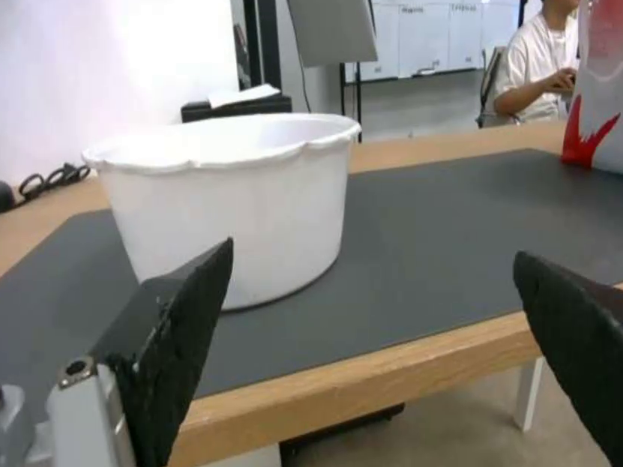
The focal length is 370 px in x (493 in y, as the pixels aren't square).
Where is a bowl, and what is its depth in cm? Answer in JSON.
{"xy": [224, 194], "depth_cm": 25.6}
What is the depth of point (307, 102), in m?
2.835
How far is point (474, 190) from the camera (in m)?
0.537
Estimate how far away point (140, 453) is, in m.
0.085
